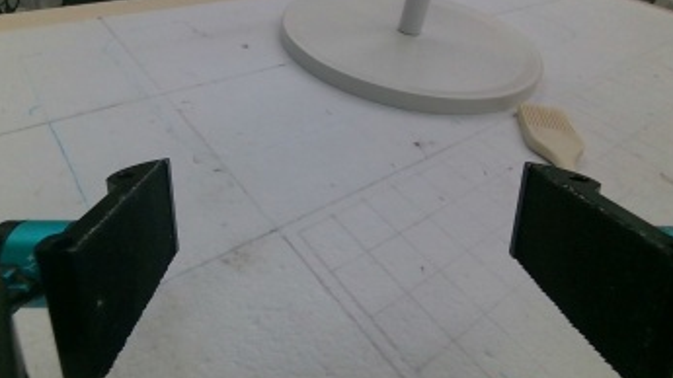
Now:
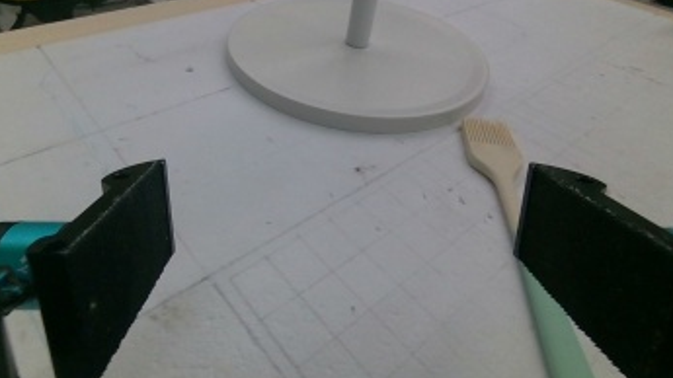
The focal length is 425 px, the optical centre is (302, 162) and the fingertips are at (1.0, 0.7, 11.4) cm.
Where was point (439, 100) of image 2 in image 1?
[495, 86]
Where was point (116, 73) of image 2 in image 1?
[174, 45]
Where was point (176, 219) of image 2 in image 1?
[240, 176]
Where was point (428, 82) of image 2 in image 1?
[482, 70]
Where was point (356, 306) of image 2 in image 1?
[425, 266]
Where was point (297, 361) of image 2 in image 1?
[370, 311]
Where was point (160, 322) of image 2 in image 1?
[233, 266]
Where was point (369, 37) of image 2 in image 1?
[422, 27]
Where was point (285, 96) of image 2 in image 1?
[344, 73]
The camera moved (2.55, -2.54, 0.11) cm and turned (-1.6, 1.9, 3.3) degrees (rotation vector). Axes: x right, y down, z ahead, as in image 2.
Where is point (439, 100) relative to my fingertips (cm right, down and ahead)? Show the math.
Same point in image 1: (495, 86)
Lens distortion: small
Corrected for the turn = (495, 86) rotated by (1.6, -1.9, -3.3) degrees = (474, 64)
Parallax in y = 64 - 100 = -36 px
Pixels from centre = 64 - 162 = -98 px
Depth = (focal length · move down - pixels from centre · move ahead) / parallax = (425 · (-2.54) - (-98) · 0.11) / (-36) = (-1079.5 - (-10.78)) / (-36) = -1068.72 / (-36) = 29.7 cm
Right of the camera = (x - centre x) · depth / focal length = (439 - 302) · 29.7 / 425 = 9.6 cm
Down from the camera = (y - centre y) · depth / focal length = (100 - 162) · 29.7 / 425 = -4.3 cm
Offset = (right, down, depth) - fingertips = (9.6, -4.3, 29.7) - (1.0, 0.7, 11.4) = (8.6, -5.0, 18.3) cm
Between the fingers? no
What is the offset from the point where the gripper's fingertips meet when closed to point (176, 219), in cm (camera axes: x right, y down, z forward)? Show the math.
Same point in image 1: (240, 176)
Lens distortion: small
Corrected for the turn = (240, 176) rotated by (1.6, -1.9, -3.3) degrees = (226, 168)
Parallax in y = 168 - 219 = -51 px
Pixels from centre = 168 - 162 = 6 px
Depth = (focal length · move down - pixels from centre · move ahead) / parallax = (425 · (-2.54) - 6 · 0.11) / (-51) = (-1079.5 - 0.66) / (-51) = -1080.16 / (-51) = 21.2 cm
Right of the camera = (x - centre x) · depth / focal length = (176 - 302) · 21.2 / 425 = -6.3 cm
Down from the camera = (y - centre y) · depth / focal length = (219 - 162) · 21.2 / 425 = 2.8 cm
Offset = (right, down, depth) - fingertips = (-6.3, 2.8, 21.2) - (1.0, 0.7, 11.4) = (-7.3, 2.1, 9.8) cm
Between the fingers? no
